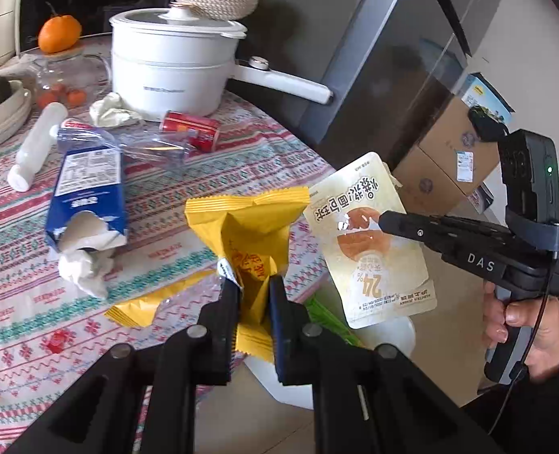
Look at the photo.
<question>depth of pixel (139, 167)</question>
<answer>about 11.7 inches</answer>
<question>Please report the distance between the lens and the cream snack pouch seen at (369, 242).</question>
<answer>about 8.1 inches</answer>
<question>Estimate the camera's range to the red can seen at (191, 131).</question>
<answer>about 12.5 inches</answer>
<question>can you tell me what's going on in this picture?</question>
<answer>a black gripper is holding a yellow wrapper near a table with a striped floral cloth, with a lidded pot and bits of litter on it, while another robot gripper is on the right.</answer>
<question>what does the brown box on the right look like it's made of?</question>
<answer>cardboard</answer>
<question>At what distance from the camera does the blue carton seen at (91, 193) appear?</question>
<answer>about 7.7 inches</answer>
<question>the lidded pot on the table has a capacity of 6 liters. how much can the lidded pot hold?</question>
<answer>the lidded pot can hold 6 liters.</answer>
